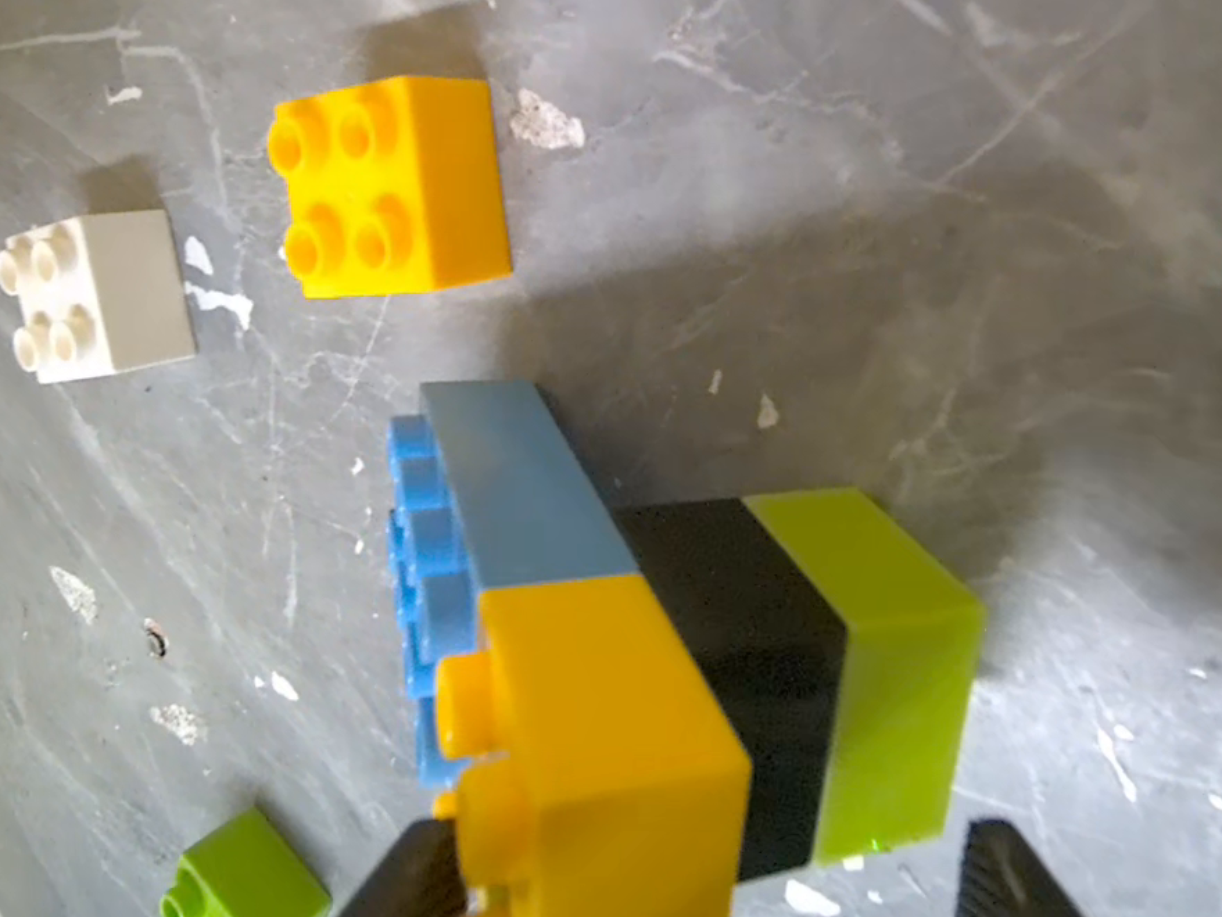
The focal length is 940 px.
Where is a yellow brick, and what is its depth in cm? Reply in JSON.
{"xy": [383, 156], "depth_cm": 14.7}
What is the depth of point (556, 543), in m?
0.11
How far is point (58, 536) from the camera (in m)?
0.26
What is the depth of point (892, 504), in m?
0.14
